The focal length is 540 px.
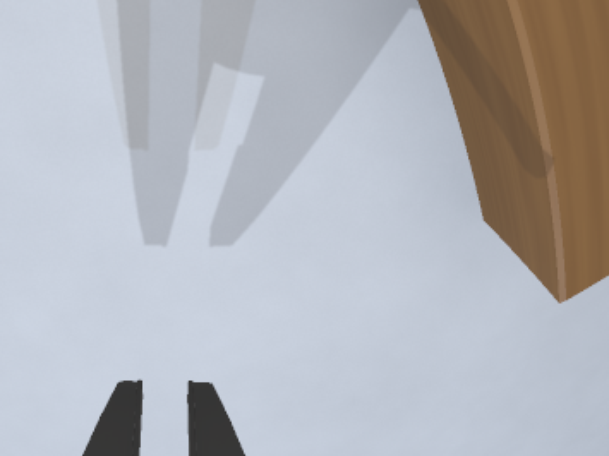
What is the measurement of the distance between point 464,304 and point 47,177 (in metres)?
0.152

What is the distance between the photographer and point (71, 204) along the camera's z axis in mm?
145

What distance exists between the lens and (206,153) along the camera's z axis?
0.484 feet

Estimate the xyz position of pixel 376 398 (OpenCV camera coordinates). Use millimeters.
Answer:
(32, 69, 213)

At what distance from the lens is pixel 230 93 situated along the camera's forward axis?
0.141 meters

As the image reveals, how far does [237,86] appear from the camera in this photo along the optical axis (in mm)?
140

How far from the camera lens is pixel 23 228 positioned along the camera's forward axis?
145mm

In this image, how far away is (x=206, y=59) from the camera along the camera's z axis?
0.135 metres

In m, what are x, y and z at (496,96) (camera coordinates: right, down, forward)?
(0.048, -0.031, 0.124)

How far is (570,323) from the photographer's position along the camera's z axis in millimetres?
219

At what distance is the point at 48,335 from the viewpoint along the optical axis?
6.50 inches
